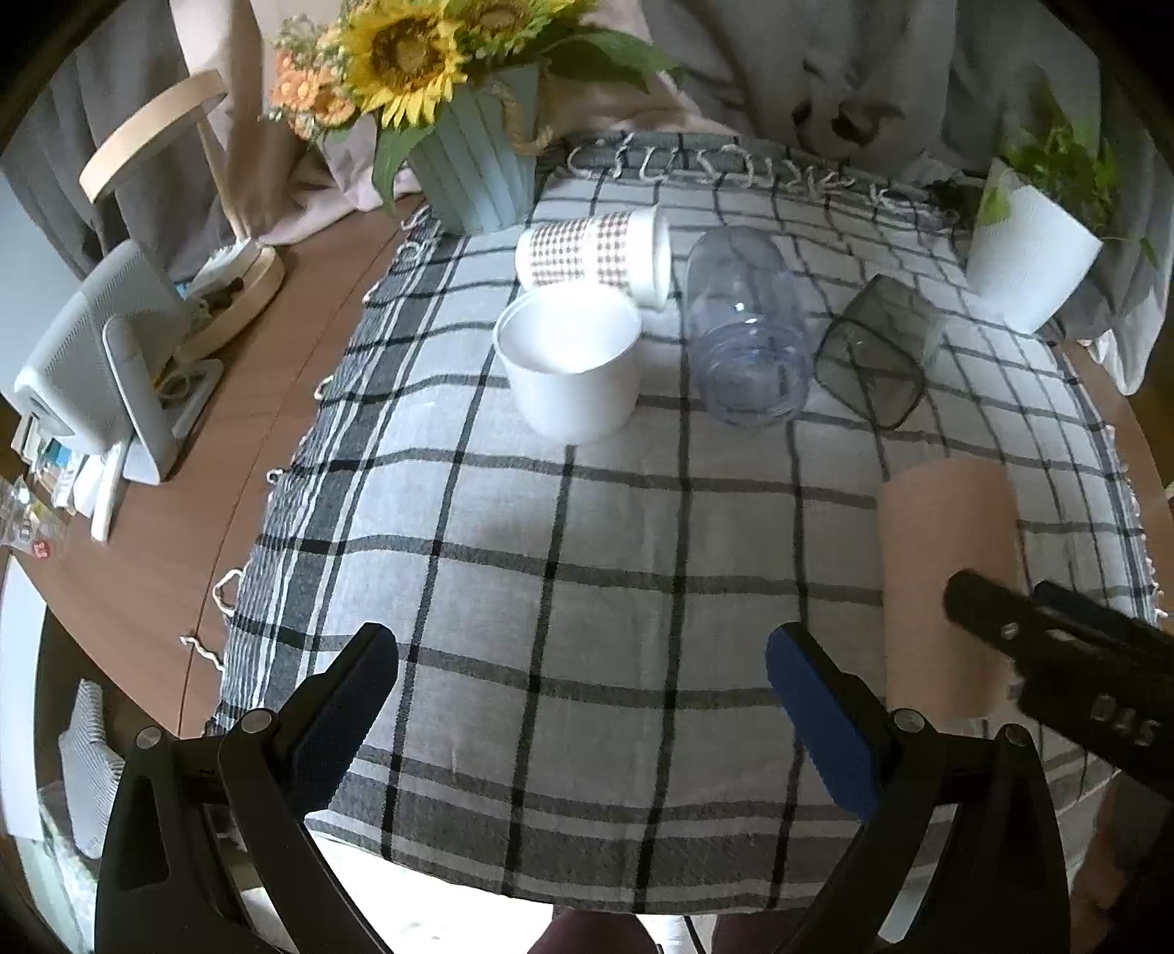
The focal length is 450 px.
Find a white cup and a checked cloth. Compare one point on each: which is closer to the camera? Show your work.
White cup: pixel (564, 343), depth: about 21.4 cm
Checked cloth: pixel (580, 737), depth: about 16.8 cm
Compare the depths: 16.8 < 21.4
Answer: checked cloth
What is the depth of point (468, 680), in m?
0.18
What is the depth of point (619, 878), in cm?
13.6
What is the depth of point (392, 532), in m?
0.22
